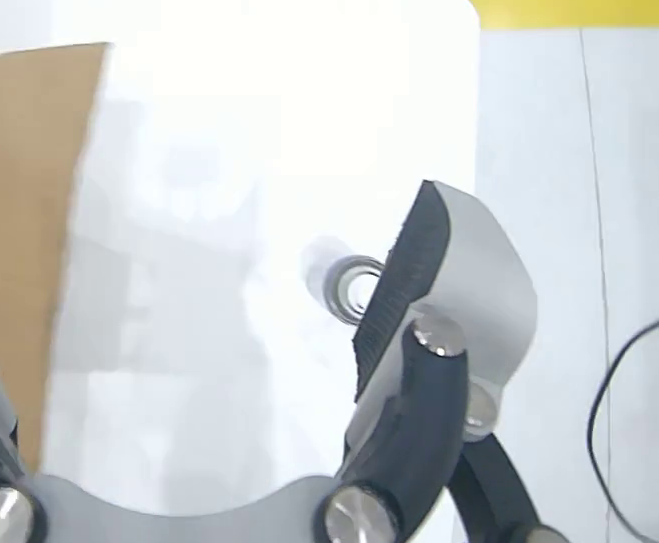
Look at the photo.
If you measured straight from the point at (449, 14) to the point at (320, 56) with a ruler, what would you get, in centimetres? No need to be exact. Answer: The distance is about 12 centimetres.
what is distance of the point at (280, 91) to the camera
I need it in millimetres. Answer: The point at (280, 91) sits about 387 millimetres away.
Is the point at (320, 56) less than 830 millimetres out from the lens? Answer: yep
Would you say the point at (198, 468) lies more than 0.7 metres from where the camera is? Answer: nope
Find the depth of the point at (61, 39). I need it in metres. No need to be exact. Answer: Estimated at 0.35 metres.
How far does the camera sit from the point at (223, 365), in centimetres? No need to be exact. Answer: 40 centimetres, roughly.
